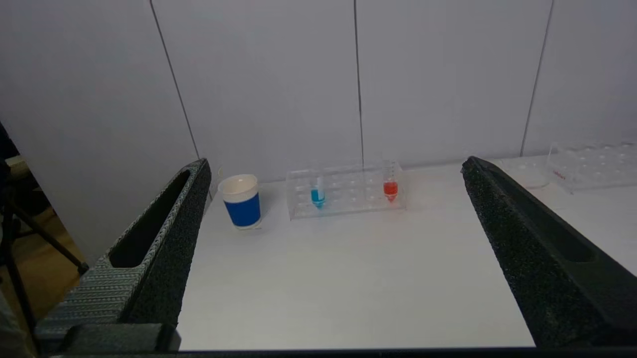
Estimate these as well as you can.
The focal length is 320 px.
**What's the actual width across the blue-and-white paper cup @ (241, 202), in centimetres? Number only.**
6.6

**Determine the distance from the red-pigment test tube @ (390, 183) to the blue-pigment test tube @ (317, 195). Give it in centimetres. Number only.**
14.7

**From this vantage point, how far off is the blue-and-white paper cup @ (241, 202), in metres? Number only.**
0.606

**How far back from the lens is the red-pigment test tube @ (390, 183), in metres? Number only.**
0.636

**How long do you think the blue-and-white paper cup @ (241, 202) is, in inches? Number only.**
4.3

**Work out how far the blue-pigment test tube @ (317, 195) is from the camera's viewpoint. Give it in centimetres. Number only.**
65.2

